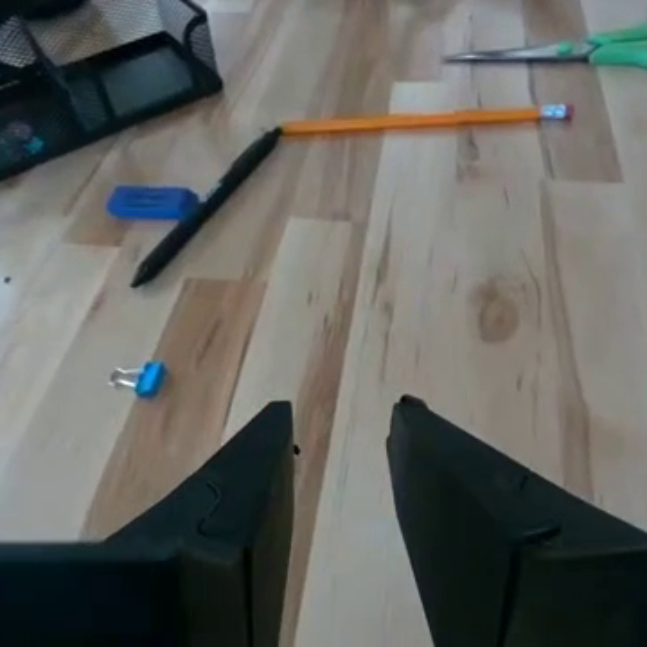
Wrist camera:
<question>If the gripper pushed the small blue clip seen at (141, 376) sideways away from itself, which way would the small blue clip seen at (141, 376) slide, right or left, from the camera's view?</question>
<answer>left</answer>
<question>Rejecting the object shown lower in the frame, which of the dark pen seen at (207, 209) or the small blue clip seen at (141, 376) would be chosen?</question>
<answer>the dark pen</answer>
